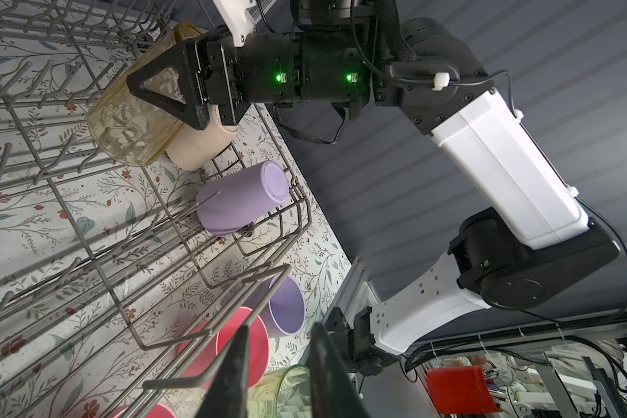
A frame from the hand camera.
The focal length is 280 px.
Q: Looking from the camera, where would a wedge on the beige plastic tumbler at (134, 130) stop it from drifting sideways into the smaller-looking lilac cup at (253, 191), right or left?
A: Right.
Q: In the camera's image, would moving the smaller-looking lilac cup at (253, 191) straight to the right head it toward the beige plastic tumbler at (134, 130)?
A: No.
